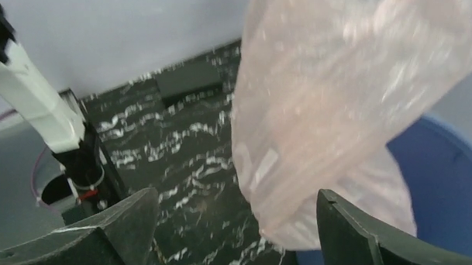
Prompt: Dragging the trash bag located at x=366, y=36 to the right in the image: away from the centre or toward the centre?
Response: away from the centre

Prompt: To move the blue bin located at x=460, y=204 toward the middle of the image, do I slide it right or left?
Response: left

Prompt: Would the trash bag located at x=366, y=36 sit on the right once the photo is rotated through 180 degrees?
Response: no

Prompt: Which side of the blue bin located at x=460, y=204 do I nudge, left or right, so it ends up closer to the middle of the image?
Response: right

